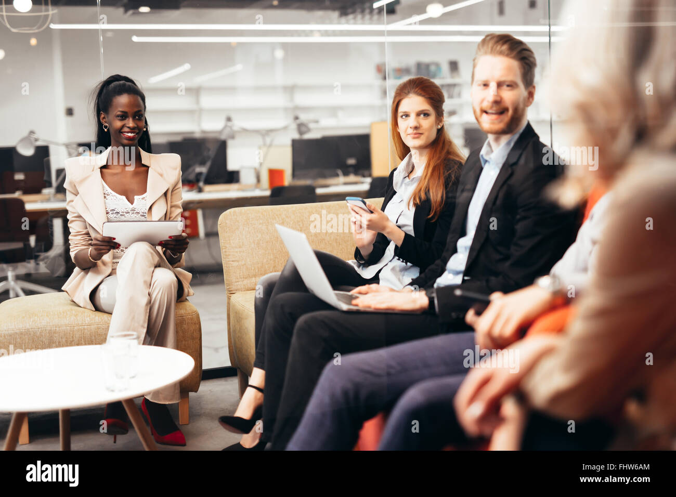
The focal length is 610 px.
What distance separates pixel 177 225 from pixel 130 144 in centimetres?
48

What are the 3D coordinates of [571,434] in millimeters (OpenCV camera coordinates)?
(453, 361, 1185)

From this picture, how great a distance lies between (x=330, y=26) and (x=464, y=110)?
2.49 meters

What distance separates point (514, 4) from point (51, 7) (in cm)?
306

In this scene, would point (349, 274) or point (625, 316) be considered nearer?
point (625, 316)

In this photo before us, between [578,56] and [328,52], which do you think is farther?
[328,52]

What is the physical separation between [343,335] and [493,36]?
826 millimetres

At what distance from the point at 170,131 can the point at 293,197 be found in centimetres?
76

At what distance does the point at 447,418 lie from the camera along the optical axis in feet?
4.29

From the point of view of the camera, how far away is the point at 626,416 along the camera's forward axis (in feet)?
3.78

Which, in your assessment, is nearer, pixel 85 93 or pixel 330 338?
pixel 330 338

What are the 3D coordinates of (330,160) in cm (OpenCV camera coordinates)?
(-4, -49, 340)

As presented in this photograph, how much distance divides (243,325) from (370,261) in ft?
2.38

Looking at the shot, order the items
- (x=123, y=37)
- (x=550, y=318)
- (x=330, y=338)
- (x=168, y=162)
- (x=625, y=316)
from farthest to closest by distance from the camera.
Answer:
1. (x=123, y=37)
2. (x=168, y=162)
3. (x=330, y=338)
4. (x=550, y=318)
5. (x=625, y=316)

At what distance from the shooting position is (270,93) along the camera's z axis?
3.98 meters

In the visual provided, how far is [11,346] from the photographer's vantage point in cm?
225

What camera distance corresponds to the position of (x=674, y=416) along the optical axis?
1.16 m

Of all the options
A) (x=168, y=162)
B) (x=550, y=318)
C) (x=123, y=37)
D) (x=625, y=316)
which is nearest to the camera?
(x=625, y=316)

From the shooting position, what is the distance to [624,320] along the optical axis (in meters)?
1.04

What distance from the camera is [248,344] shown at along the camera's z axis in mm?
2289

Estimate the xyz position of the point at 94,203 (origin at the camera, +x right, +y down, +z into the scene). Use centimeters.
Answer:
(-95, -18, 237)

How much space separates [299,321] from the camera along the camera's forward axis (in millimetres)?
1660

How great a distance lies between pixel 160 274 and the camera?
7.56 ft
